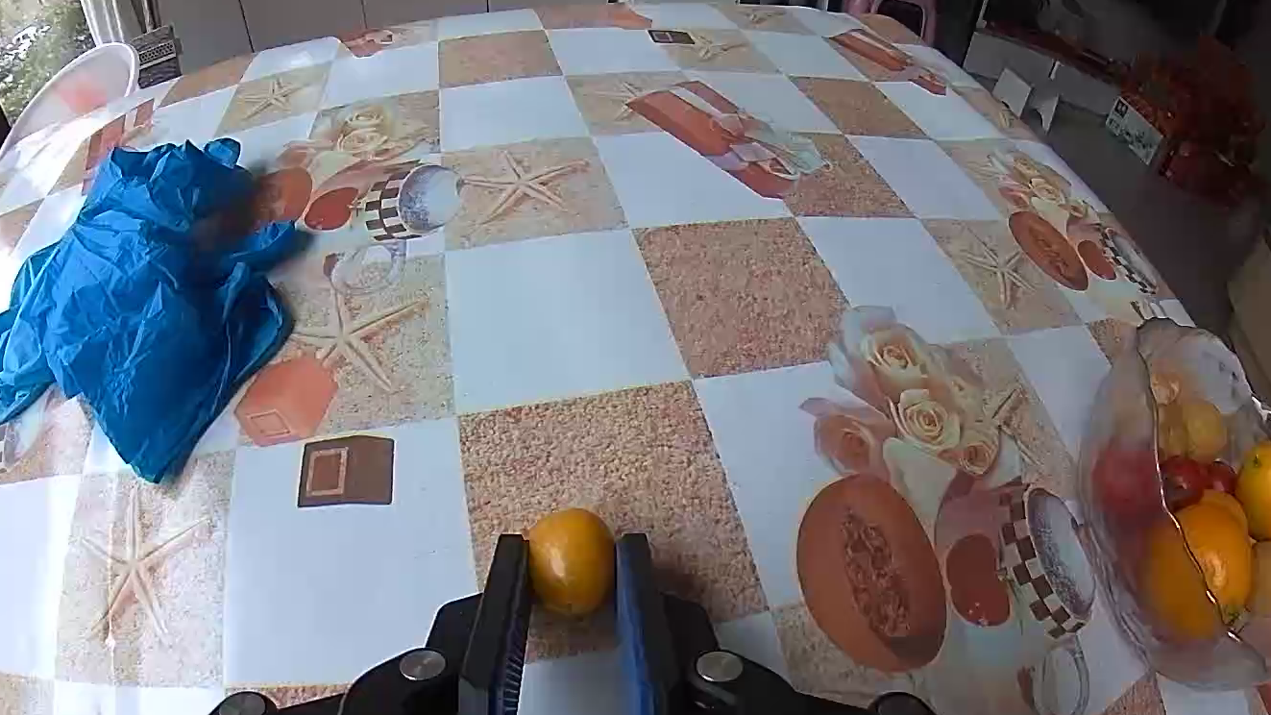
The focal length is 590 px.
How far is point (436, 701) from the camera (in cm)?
7.5
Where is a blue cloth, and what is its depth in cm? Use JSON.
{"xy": [148, 318], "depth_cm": 13.8}
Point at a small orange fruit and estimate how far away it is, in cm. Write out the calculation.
Position in the image: (570, 543)
Opposite edges: (568, 509), (575, 615)
Size in the image = √((575 − 568)² + (615 − 509)²) = 106 px
Real size ≈ 2.2 cm
Distance = focal length × real size / size in the image = 590 × 2.2 / 106 = 12.2 cm
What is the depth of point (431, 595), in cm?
12.5
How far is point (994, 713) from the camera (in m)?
0.104
